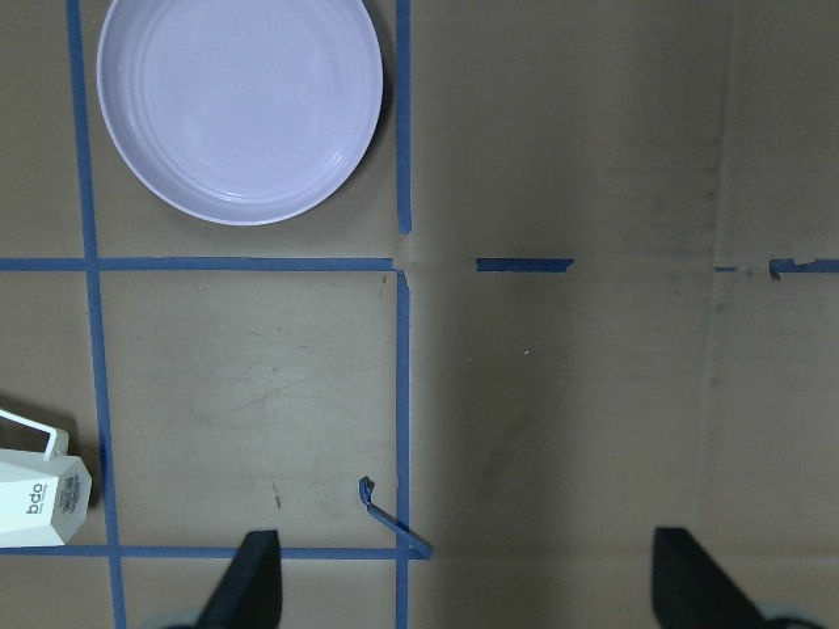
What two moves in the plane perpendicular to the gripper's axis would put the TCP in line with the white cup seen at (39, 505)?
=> 28.7 cm left; 10.6 cm down.
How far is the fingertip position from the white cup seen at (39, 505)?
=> Roughly 40.4 cm.
